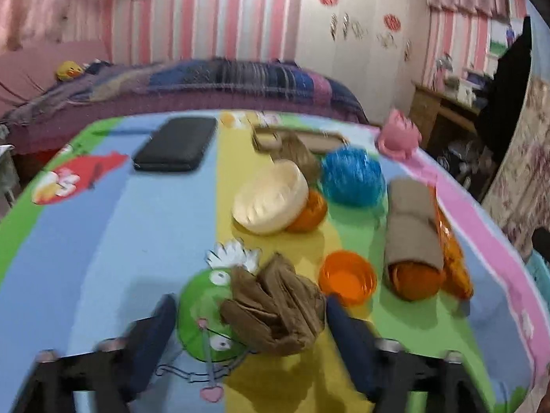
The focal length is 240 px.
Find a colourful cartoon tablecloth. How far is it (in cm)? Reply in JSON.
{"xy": [92, 241], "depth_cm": 16.8}
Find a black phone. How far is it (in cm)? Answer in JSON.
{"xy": [174, 145], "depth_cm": 27.2}
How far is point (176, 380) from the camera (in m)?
0.10
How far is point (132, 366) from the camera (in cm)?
6.3
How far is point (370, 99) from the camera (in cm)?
212.9
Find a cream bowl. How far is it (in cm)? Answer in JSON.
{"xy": [270, 202], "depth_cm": 18.1}
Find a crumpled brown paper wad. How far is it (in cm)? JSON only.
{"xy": [274, 312], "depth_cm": 10.2}
